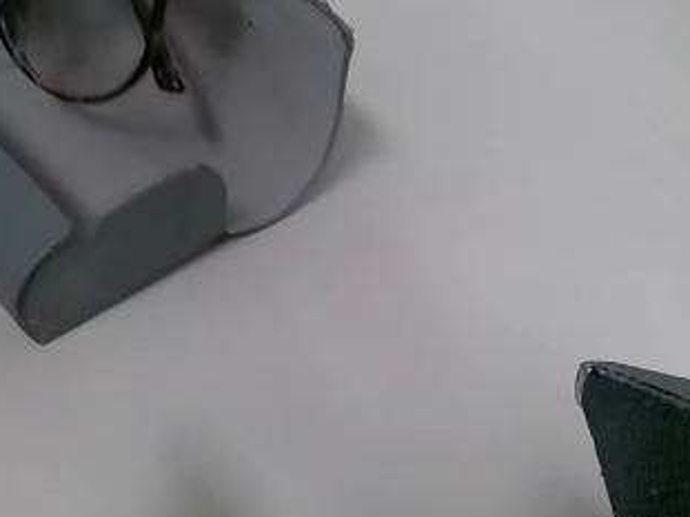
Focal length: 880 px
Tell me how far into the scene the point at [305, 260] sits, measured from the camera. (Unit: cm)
It's 22.7 centimetres away.

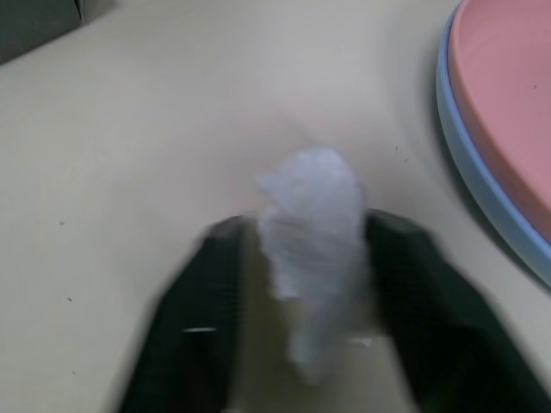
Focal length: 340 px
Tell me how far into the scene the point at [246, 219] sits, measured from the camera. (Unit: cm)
It's 10.1 centimetres away.

